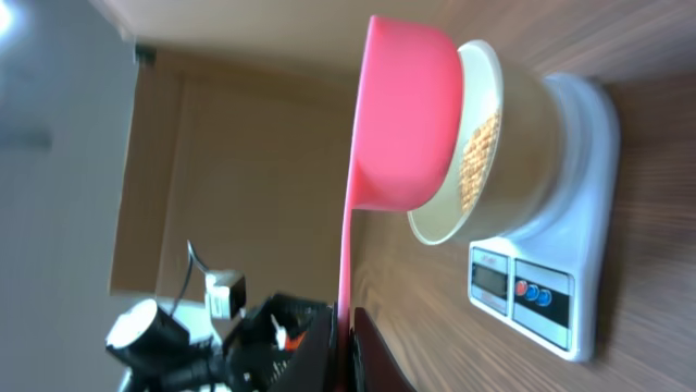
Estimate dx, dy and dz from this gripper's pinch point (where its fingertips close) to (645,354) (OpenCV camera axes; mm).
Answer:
(179, 59, 113)

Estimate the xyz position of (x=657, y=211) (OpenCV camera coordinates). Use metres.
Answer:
(0.191, 0.010, 0.213)

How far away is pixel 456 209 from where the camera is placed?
0.353 m

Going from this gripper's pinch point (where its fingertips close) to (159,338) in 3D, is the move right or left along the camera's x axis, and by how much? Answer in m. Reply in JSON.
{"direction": "left", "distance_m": 0.203}

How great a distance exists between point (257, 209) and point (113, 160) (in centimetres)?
198.6

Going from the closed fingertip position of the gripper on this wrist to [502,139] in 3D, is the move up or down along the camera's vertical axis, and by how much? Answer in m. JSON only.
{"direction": "up", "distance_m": 0.069}

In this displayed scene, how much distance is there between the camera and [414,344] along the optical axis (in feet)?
1.790

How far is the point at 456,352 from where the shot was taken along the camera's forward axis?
42.0 centimetres

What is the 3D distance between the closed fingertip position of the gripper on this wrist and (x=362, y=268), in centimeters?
92.4

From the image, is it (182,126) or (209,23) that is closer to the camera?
(209,23)

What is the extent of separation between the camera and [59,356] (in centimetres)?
247.7

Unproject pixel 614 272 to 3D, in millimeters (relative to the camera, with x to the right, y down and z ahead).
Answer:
(182, 52, 235)

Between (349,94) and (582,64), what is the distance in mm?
834

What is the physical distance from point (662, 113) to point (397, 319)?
517 mm

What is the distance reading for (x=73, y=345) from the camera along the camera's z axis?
248.8 cm

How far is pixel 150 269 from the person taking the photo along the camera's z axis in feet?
3.416

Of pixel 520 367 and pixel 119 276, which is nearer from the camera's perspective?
pixel 520 367

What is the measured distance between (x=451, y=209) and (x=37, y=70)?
122.73 inches

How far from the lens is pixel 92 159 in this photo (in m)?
2.447

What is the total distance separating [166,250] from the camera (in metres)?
1.044

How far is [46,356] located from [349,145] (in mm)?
2841

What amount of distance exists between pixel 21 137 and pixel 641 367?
326.0 cm

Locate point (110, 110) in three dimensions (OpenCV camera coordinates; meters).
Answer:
(-1.641, -0.595, 2.450)

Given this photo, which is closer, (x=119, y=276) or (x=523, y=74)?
(x=523, y=74)

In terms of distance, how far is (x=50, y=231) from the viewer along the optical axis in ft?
7.986

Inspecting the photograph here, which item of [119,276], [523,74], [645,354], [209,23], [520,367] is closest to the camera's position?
[645,354]

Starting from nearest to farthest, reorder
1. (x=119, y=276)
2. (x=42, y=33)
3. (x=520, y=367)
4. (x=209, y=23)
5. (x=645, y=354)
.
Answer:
(x=645, y=354) < (x=520, y=367) < (x=209, y=23) < (x=119, y=276) < (x=42, y=33)
